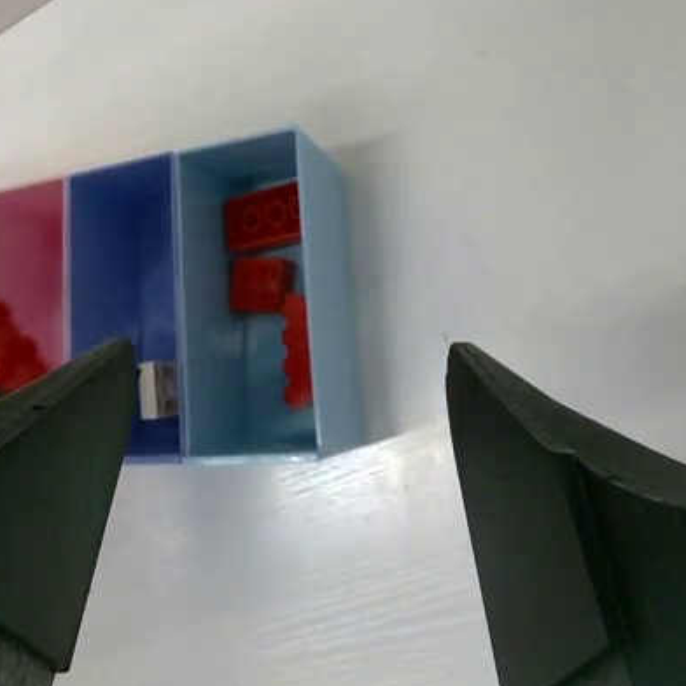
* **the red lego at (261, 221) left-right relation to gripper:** left
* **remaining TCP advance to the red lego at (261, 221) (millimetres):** 200
